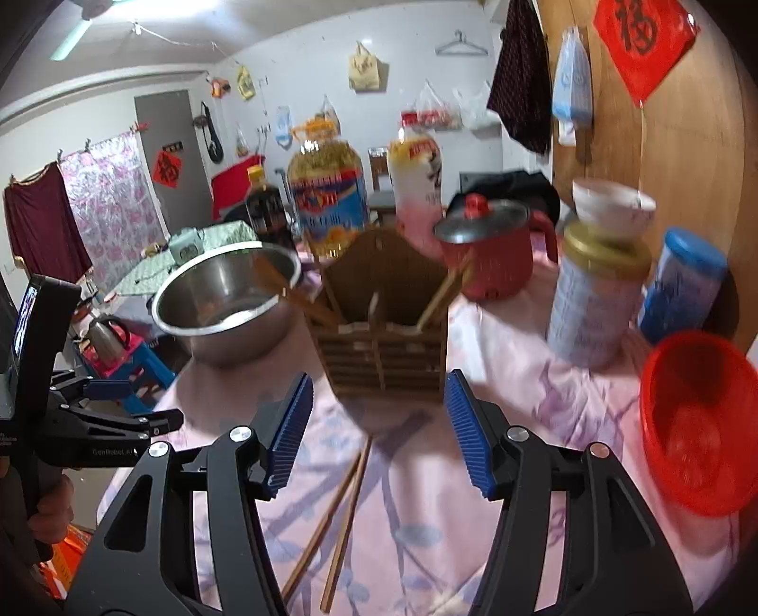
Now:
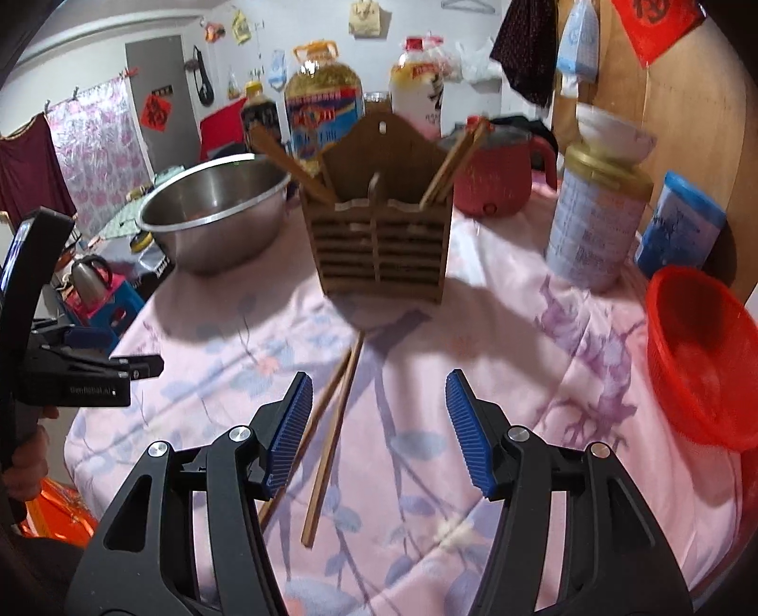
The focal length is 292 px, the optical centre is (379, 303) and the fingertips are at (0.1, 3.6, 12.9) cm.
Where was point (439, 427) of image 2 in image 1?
[438, 521]
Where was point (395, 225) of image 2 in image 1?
[395, 345]
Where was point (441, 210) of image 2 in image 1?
[437, 332]
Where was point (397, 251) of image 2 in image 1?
[399, 365]
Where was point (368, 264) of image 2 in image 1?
[373, 375]
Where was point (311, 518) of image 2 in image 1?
[328, 591]
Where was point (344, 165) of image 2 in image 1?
[346, 279]
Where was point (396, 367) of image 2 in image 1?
[401, 468]
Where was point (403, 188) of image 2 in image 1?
[402, 302]
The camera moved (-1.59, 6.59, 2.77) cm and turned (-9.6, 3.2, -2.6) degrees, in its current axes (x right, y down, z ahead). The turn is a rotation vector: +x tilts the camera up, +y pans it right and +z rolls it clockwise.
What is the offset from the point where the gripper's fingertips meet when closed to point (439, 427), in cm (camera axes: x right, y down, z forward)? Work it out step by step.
Same point in image 1: (438, 521)
Lens distortion: too large to triangulate
Estimated depth: about 22.2 cm
Right of the camera: about 5.0 cm
Down from the camera: about 10.2 cm
From the fingertips = (right, down, depth) - fingertips = (5.0, 10.2, 22.2) - (0.1, 3.6, 12.9) = (4.9, 6.6, 9.3) cm
Would the fingertips close on that exact spot? no
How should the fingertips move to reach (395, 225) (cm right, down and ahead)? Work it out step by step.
Same point in image 1: (395, 345)
Lens distortion: small
With the camera's turn undone = (395, 345) rotated by (9.6, -3.2, 2.6) degrees = (378, 296)
Shift in y = 296 - 225 = 71 px
Pixels from centre = 296 - 303 = -7 px
Depth = (focal length * move down - pixels from centre * move ahead) / shift = (292 * 6.59 - (-7) * 2.77) / 71 = (1924.28 - (-19.39)) / 71 = 1943.67 / 71 = 27.4 cm
Right of the camera: about 1.5 cm
Down from the camera: about -7.5 cm
From the fingertips = (right, down, depth) - fingertips = (1.5, -7.5, 27.4) - (0.1, 3.6, 12.9) = (1.4, -11.1, 14.5) cm
Would the fingertips close on that exact spot? no
